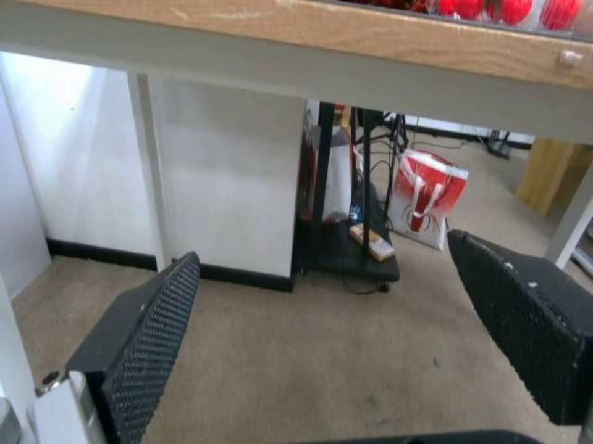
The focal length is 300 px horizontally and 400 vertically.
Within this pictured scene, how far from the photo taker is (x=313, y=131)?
119.5cm

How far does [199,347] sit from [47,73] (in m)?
0.73

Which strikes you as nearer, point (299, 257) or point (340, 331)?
point (340, 331)

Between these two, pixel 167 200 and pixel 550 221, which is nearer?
pixel 167 200

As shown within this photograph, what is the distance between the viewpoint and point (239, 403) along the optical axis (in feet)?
2.52

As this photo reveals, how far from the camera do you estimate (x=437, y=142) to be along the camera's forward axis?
2701 millimetres

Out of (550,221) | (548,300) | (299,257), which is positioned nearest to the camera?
(548,300)

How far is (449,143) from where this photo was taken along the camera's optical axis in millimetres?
2715

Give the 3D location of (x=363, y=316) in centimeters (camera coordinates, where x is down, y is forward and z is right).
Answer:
(22.9, 103.5, 22.7)

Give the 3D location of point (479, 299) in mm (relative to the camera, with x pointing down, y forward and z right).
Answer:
(18, 98, 60)

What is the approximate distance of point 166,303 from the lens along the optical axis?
8.8cm

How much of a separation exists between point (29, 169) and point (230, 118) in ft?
2.28

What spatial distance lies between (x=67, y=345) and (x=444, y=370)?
1102mm

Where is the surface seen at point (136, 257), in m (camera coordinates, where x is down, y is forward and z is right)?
(0.079, 1.066, -0.574)

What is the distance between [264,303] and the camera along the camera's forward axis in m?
1.03

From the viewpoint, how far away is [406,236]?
1436 millimetres

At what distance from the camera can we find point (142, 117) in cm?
76.9

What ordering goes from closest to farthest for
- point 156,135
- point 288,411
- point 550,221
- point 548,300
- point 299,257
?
point 548,300 < point 288,411 < point 156,135 < point 299,257 < point 550,221

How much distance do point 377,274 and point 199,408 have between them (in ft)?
2.21

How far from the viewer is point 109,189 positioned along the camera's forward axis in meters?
0.98

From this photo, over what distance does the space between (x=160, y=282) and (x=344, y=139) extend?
1.11m

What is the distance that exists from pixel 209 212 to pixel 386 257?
66.9 cm

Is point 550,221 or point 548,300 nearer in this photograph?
point 548,300
